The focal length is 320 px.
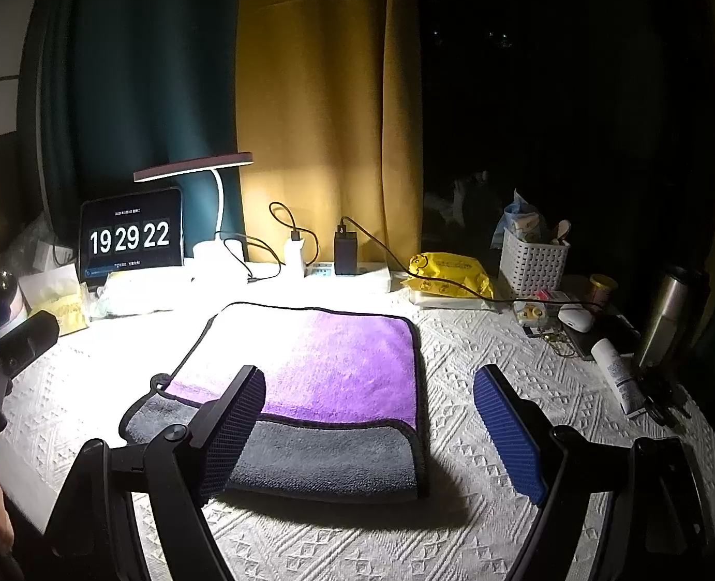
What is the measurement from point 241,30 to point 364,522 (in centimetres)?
67.1

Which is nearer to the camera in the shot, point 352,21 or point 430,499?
point 430,499

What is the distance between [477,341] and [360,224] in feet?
0.940

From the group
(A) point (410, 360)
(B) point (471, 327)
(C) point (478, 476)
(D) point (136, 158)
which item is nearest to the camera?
(C) point (478, 476)

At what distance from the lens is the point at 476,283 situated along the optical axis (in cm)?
47.2

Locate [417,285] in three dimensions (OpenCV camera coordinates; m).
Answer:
(0.091, -0.008, 0.478)

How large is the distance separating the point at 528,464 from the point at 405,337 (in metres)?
0.362

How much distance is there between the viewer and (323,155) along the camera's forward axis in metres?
0.489

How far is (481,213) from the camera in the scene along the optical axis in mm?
548

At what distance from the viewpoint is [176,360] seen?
365mm

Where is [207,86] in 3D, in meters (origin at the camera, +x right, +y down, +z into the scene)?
(-0.270, -0.355, 0.432)

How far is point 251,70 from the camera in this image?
0.413m

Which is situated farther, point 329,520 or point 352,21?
point 352,21

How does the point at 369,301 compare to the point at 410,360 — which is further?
the point at 369,301

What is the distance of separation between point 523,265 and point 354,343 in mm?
298

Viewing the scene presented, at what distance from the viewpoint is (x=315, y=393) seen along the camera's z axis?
1.098 ft

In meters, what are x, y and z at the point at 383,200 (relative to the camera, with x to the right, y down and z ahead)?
(0.043, -0.154, 0.532)

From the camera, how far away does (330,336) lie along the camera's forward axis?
1.411 feet

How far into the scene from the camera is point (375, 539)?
0.195m

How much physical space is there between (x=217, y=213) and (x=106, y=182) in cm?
30.8

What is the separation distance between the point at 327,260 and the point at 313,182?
148 millimetres

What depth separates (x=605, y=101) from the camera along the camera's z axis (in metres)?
0.418

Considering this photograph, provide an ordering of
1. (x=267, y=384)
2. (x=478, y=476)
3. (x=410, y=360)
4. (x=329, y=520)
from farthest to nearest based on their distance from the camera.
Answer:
(x=410, y=360)
(x=267, y=384)
(x=478, y=476)
(x=329, y=520)
